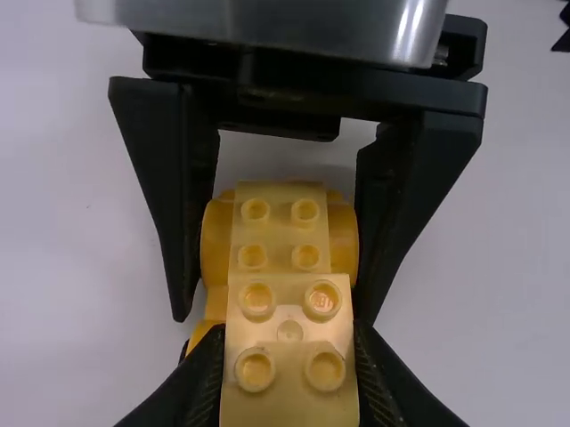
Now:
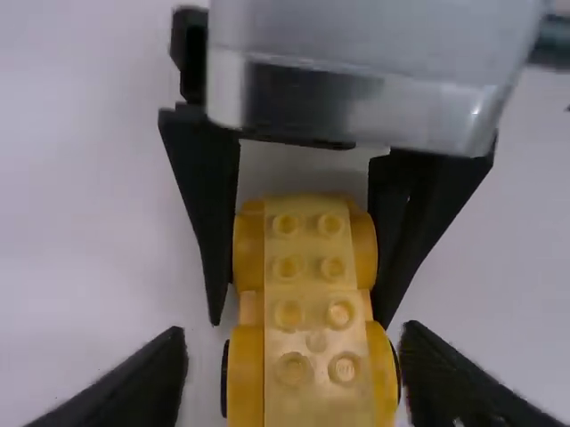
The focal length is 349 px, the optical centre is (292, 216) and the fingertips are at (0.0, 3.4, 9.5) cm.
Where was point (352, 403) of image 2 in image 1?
[330, 421]
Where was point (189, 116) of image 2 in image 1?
[147, 86]
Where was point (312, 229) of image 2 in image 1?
[284, 216]
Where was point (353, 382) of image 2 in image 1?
[333, 393]
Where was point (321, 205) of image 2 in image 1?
[297, 192]
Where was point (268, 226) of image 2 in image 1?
[237, 211]
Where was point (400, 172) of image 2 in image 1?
[384, 157]
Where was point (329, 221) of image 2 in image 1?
[304, 208]
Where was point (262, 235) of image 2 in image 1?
[230, 221]
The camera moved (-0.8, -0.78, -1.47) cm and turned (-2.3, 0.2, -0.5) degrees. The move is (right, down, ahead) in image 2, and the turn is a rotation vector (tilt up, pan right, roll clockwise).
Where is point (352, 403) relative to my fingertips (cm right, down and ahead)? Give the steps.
Same point in image 1: (330, 421)
Lens distortion: small
Corrected for the turn = (330, 421) rotated by (2.3, -0.2, 0.5) degrees = (326, 403)
Parallax in x = 326 - 352 = -26 px
Pixels from centre = 326 - 292 = 34 px
Depth = (focal length · move right - pixels from centre · move ahead) / parallax = (349 · (-0.8) - 34 · (-1.47)) / (-26) = (-279.2 - (-49.98)) / (-26) = -229.22 / (-26) = 8.8 cm
Right of the camera = (x - centre x) · depth / focal length = (352 - 292) · 8.8 / 349 = 1.5 cm
Down from the camera = (y - centre y) · depth / focal length = (403 - 216) · 8.8 / 349 = 4.7 cm
From the fingertips = (right, down, depth) - fingertips = (1.5, 4.7, 8.8) - (0.0, 3.4, 9.5) = (1.5, 1.3, -0.7) cm
Between the fingers? yes
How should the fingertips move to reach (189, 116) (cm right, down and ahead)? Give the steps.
Same point in image 1: (147, 86)
Lens distortion: small
Corrected for the turn = (147, 86) rotated by (2.3, -0.2, 0.5) degrees = (144, 68)
Parallax in y = 68 - 116 = -48 px
Pixels from centre = 68 - 216 = -148 px
Depth = (focal length · move down - pixels from centre · move ahead) / parallax = (349 · (-0.78) - (-148) · (-1.47)) / (-48) = (-272.22 - 217.56) / (-48) = -489.78 / (-48) = 10.2 cm
Right of the camera = (x - centre x) · depth / focal length = (189 - 292) · 10.2 / 349 = -3.0 cm
Down from the camera = (y - centre y) · depth / focal length = (116 - 216) · 10.2 / 349 = -2.9 cm
From the fingertips = (right, down, depth) - fingertips = (-3.0, -2.9, 10.2) - (0.0, 3.4, 9.5) = (-3.0, -6.3, 0.7) cm
Between the fingers? no
